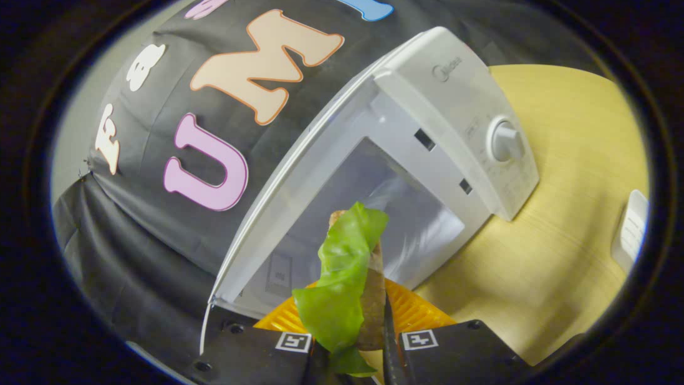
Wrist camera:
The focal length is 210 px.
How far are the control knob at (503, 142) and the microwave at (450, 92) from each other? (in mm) 83
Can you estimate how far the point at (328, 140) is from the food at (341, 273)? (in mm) 106
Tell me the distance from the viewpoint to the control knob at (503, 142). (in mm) 138
